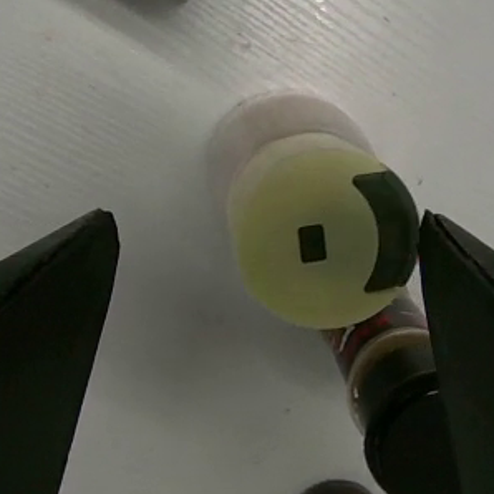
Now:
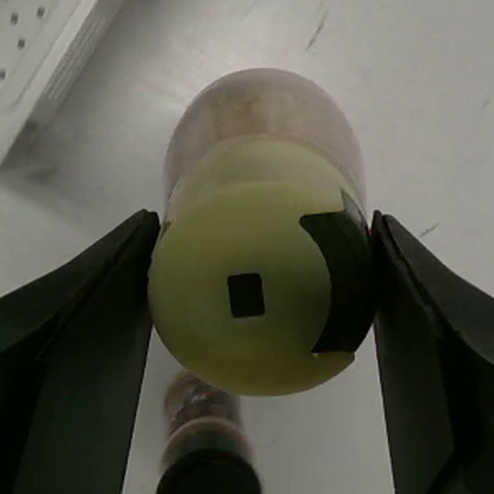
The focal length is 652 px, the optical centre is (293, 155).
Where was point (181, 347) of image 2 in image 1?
moved
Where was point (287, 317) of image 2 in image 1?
moved
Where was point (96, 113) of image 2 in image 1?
out of view
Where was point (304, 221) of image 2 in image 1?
moved
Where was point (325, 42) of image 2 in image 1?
out of view
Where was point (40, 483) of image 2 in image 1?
on the gripper
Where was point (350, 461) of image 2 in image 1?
out of view
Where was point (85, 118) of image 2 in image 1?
out of view
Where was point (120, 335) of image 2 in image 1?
on the gripper
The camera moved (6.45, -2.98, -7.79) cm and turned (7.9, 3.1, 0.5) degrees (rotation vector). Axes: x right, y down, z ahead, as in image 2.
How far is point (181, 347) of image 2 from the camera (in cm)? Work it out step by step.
Same point in image 1: it moved, so can't triangulate
Estimated depth ≈ 12.6 cm
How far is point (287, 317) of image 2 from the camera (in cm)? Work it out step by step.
Same point in image 1: it moved, so can't triangulate
Estimated depth ≈ 12.6 cm
